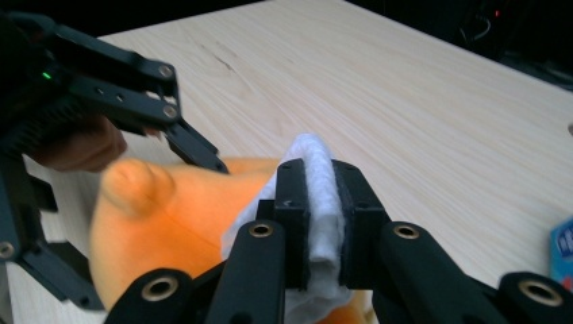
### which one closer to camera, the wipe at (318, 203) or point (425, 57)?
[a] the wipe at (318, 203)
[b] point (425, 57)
[a]

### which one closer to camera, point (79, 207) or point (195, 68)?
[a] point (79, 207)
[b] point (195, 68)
[a]

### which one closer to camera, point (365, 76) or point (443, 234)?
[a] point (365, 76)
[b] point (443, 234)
[b]

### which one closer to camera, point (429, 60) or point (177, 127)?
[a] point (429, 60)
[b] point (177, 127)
[b]

